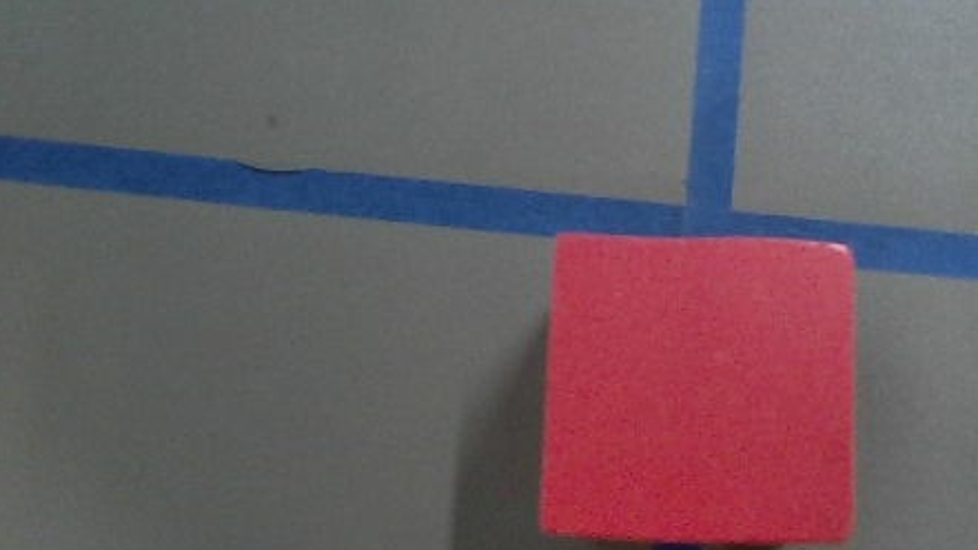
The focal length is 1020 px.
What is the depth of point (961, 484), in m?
0.21
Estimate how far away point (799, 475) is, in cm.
16.4
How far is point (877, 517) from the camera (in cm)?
21.1
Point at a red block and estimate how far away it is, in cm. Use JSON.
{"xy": [697, 351], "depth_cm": 16.7}
